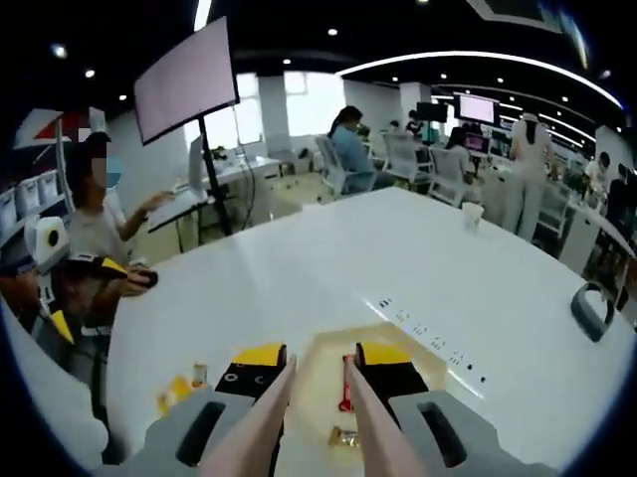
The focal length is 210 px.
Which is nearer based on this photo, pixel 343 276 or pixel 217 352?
pixel 217 352

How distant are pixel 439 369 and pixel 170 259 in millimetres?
702

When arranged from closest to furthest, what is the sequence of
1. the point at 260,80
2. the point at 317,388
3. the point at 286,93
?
the point at 317,388 < the point at 260,80 < the point at 286,93

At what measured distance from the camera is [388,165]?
2.25m

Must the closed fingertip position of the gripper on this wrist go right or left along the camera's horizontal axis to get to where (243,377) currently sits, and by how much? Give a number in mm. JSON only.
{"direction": "left", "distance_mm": 43}

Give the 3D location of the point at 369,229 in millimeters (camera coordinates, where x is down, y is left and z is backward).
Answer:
(-54, -157, -679)

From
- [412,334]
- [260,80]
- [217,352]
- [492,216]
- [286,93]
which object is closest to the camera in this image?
[217,352]

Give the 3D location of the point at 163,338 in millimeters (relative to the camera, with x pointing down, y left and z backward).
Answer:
(175, 298, -285)

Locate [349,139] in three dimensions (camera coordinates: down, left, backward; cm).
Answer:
(-93.7, -24.6, -168.5)

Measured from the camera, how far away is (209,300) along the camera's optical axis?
38.6 cm

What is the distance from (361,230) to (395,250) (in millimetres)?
149

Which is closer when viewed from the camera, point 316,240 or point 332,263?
point 332,263

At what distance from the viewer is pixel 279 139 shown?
14.121 ft

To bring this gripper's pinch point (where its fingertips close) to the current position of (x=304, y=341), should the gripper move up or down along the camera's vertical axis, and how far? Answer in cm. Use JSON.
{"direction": "down", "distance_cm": 10.1}

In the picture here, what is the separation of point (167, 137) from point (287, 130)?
269.1 centimetres

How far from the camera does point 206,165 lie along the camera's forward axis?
756mm

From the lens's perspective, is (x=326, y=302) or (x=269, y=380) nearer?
(x=269, y=380)

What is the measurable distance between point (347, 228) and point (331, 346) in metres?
0.44

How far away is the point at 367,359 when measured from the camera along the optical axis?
84mm

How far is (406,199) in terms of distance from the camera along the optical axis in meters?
0.99

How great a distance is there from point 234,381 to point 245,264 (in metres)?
0.46

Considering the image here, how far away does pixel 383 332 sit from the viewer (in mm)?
311

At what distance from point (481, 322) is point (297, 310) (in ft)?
1.25

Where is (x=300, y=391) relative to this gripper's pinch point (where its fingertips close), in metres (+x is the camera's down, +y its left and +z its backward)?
(0.146, 0.041, -0.112)

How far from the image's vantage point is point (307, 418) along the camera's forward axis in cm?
20.4

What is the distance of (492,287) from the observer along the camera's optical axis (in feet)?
1.34

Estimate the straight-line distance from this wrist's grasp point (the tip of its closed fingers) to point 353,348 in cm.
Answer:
20.9
